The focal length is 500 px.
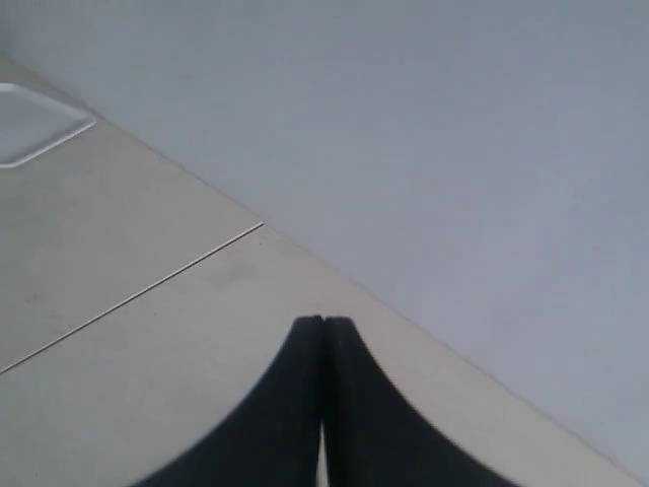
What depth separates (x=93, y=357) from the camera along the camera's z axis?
548mm

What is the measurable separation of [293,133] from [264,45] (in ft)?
0.428

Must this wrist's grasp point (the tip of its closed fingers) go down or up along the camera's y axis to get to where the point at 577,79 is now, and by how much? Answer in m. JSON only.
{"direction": "up", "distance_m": 0.170}

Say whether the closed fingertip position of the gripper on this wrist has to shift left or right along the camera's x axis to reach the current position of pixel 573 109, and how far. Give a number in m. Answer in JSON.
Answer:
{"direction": "right", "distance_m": 0.250}

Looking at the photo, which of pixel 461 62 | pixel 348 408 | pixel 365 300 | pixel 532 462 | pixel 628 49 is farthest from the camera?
pixel 365 300

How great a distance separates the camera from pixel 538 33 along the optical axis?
49.2cm

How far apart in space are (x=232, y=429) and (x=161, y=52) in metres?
0.824

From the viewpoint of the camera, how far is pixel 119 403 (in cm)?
51.6

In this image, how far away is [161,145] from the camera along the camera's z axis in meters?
0.887

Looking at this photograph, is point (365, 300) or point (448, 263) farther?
point (365, 300)

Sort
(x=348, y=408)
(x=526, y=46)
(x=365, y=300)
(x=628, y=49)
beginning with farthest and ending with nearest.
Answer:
1. (x=365, y=300)
2. (x=526, y=46)
3. (x=628, y=49)
4. (x=348, y=408)

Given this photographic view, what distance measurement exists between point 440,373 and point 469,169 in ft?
1.027

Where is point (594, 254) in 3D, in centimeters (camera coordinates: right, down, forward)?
(30.5, 3.7, 56.5)

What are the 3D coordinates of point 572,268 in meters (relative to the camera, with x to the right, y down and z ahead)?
(0.293, 0.056, 0.591)

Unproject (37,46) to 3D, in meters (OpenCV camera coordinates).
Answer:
(-0.526, -0.322, 0.929)

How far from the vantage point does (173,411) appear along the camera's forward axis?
53.0cm

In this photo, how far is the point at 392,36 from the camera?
1.849 feet

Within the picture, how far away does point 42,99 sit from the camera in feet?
3.084

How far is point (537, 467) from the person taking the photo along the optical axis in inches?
25.74

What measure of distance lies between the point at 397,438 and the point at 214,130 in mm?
796

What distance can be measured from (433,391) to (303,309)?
0.698 ft

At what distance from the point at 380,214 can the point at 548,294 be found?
25.2cm

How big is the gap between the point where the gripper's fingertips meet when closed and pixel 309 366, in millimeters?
29

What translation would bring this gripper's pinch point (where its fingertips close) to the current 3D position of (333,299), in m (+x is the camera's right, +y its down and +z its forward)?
(0.014, 0.091, 0.655)

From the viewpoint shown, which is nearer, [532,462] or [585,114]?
[585,114]

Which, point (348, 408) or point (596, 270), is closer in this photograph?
point (348, 408)

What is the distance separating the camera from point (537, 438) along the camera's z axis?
69.5 cm
